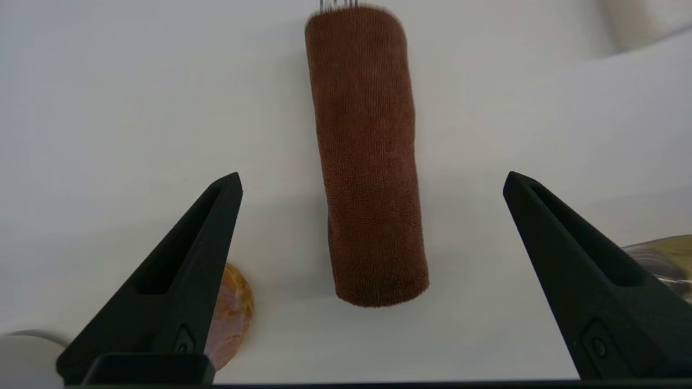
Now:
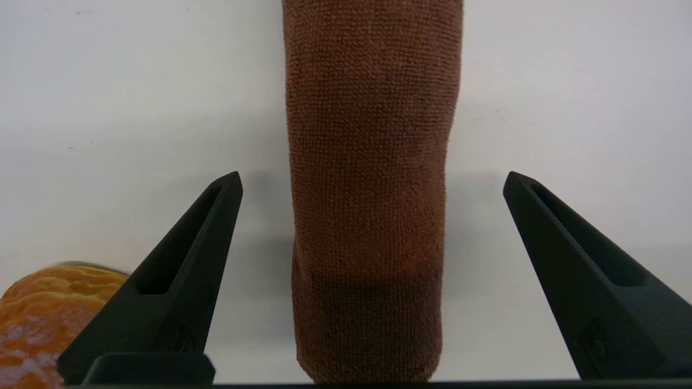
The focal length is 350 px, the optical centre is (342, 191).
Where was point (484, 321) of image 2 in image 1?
[475, 277]
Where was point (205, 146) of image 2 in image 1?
[268, 170]
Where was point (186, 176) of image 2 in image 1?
[257, 191]
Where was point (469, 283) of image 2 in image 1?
[459, 249]
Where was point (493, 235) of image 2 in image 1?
[471, 211]
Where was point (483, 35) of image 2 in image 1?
[441, 79]
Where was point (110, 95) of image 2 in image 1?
[208, 143]
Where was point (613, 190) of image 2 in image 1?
[552, 171]
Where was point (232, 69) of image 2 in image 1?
[283, 119]
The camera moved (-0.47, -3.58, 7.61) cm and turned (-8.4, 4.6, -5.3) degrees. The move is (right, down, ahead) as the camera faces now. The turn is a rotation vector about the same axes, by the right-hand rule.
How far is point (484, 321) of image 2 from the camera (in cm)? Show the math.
Same point in image 1: (475, 277)
Lens distortion: small
With the camera's turn undone = (475, 277) rotated by (8.4, -4.6, 5.3) degrees = (435, 233)
Disparity in y = 233 - 321 = -88 px
Pixels from centre = 233 - 191 = 42 px
Depth = (focal length * move down - pixels from centre * move ahead) / disparity = (350 * (-3.58) - 42 * 7.61) / (-88) = (-1253 - 319.62) / (-88) = -1572.62 / (-88) = 17.9 cm
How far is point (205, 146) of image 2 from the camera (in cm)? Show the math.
Same point in image 1: (268, 170)
Lens distortion: small
With the camera's turn undone = (268, 170) rotated by (8.4, -4.6, 5.3) degrees = (241, 108)
Disparity in y = 108 - 146 = -38 px
Pixels from centre = 108 - 191 = -83 px
Depth = (focal length * move down - pixels from centre * move ahead) / disparity = (350 * (-3.58) - (-83) * 7.61) / (-38) = (-1253 - (-631.63)) / (-38) = -621.37 / (-38) = 16.4 cm
